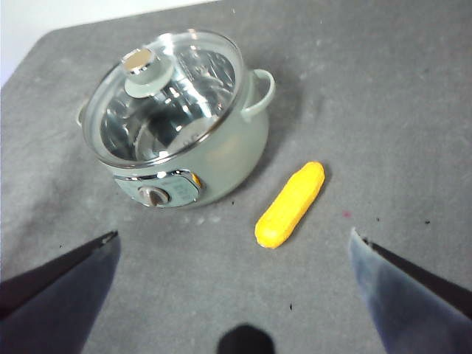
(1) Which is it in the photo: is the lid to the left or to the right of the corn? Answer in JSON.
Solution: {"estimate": "left"}
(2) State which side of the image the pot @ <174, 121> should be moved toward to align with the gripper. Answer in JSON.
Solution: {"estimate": "right"}
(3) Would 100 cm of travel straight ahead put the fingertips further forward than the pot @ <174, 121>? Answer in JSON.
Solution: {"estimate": true}
